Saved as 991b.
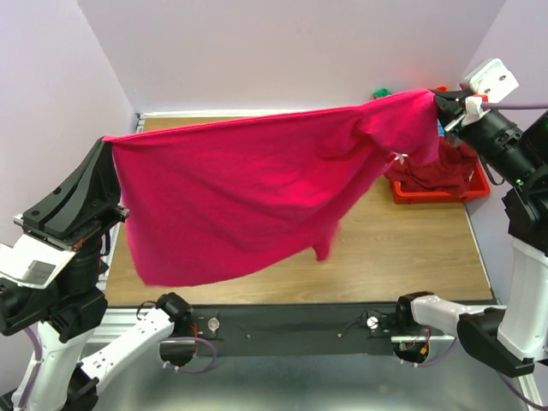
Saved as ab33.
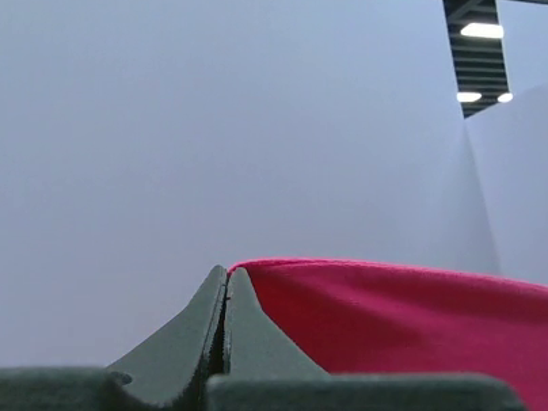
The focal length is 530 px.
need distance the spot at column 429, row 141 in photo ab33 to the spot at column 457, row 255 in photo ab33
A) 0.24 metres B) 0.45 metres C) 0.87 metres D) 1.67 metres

A) 0.24 metres

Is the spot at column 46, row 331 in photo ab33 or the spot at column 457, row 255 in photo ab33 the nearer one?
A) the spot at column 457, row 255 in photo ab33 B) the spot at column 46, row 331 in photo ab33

B) the spot at column 46, row 331 in photo ab33

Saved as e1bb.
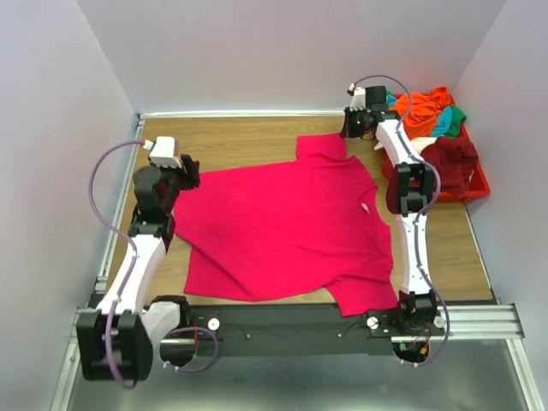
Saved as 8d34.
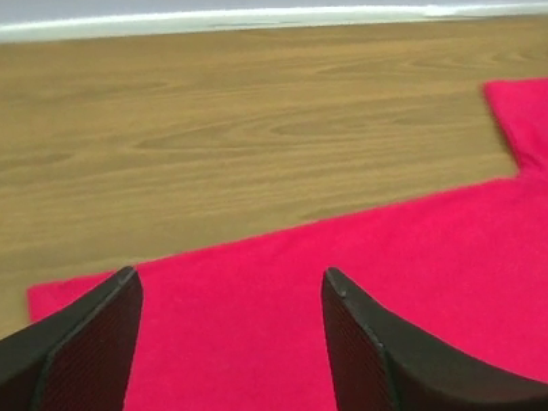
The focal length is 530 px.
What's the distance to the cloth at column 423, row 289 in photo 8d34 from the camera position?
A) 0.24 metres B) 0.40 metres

B) 0.40 metres

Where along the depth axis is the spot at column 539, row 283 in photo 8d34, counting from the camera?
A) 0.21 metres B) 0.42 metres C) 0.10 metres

B) 0.42 metres

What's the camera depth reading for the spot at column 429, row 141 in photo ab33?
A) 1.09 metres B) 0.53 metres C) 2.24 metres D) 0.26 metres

A) 1.09 metres

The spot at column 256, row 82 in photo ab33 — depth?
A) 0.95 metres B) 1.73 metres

A) 0.95 metres

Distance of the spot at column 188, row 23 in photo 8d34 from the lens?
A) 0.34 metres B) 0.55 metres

B) 0.55 metres

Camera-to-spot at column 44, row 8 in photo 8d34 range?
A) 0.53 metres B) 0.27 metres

A) 0.53 metres

